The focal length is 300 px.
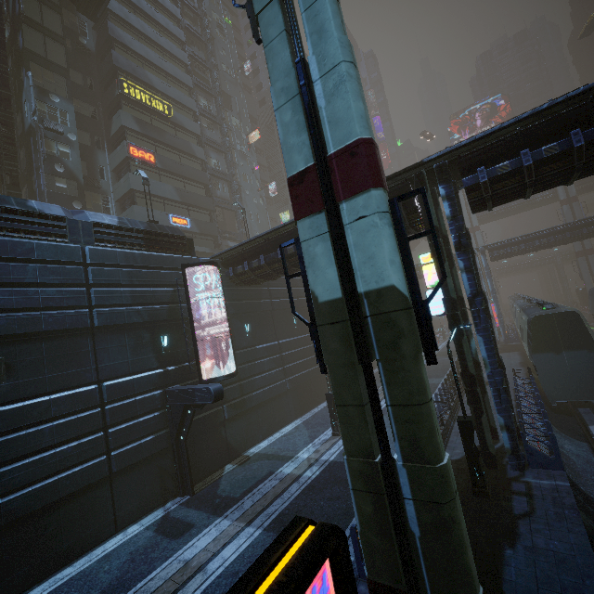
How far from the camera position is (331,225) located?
6406mm

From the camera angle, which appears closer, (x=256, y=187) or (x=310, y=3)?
(x=310, y=3)

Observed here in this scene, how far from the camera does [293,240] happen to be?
7.52m

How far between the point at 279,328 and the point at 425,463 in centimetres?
1775

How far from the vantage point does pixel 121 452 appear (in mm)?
12375

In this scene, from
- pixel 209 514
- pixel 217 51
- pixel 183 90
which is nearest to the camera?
pixel 209 514

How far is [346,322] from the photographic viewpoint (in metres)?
6.41

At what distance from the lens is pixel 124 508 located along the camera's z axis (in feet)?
40.2

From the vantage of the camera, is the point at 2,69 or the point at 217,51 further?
the point at 217,51

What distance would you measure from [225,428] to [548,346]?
60.2ft

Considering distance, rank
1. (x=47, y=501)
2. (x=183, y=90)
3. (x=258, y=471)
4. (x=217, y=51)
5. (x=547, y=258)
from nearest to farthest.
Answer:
(x=47, y=501), (x=258, y=471), (x=183, y=90), (x=217, y=51), (x=547, y=258)

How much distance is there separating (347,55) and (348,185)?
2847 mm

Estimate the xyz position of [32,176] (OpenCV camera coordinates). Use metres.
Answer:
(-19.73, -8.98, 22.19)

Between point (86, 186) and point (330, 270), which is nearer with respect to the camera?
point (330, 270)

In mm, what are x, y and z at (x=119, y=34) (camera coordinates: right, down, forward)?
(-16794, -24774, 28062)

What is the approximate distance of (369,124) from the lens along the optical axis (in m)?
6.43

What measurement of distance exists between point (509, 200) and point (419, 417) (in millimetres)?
11252

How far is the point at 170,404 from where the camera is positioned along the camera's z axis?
14.1 metres

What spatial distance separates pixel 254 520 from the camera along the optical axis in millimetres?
11039

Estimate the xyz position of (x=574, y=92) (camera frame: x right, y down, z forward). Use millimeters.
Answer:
(8533, -6282, 9117)

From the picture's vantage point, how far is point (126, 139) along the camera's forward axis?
87.5 feet

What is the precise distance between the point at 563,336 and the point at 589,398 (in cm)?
328

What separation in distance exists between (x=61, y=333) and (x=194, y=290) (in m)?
6.57
